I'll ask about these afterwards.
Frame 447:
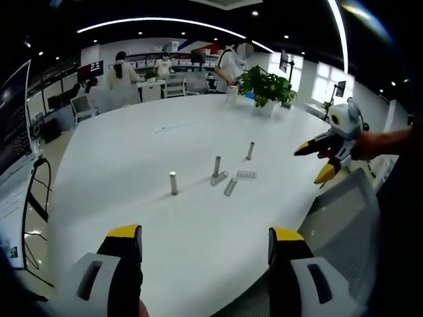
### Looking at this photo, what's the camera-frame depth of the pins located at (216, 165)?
Approx. 330 mm

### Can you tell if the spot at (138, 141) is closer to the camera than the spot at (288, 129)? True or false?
True

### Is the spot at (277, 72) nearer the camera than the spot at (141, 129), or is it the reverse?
The spot at (141, 129)

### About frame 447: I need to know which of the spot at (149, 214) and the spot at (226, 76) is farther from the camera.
The spot at (226, 76)

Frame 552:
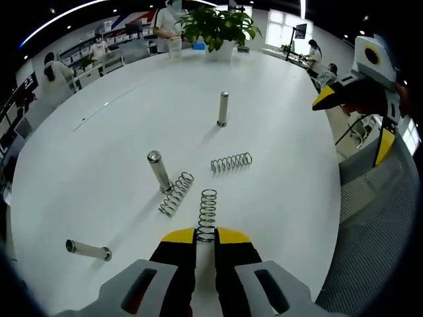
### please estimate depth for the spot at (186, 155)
Approx. 185 mm

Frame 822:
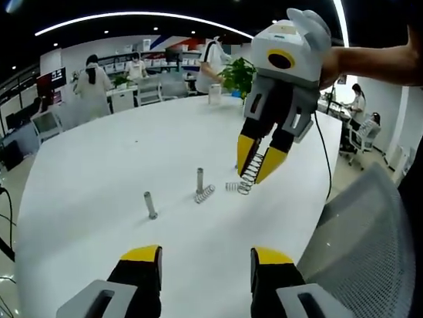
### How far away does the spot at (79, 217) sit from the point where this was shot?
Approx. 241 mm

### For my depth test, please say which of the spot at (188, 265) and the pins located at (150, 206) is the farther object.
The pins located at (150, 206)

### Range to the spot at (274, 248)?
Approx. 227 mm

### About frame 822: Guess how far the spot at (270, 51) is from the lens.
Approx. 120 mm

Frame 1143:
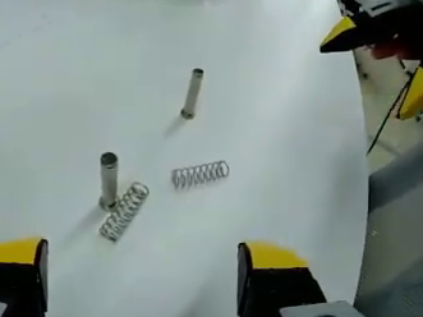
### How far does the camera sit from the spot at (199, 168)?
Approx. 251 mm

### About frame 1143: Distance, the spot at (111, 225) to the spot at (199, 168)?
Approx. 96 mm

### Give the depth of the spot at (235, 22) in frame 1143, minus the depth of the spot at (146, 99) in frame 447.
-1970 mm

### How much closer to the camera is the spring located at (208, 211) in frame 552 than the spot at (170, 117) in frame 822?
657 mm

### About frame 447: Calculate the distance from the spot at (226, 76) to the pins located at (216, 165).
Approx. 1523 mm

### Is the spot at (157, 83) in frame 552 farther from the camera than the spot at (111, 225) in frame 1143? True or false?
True

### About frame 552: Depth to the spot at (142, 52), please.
Approx. 1414 mm

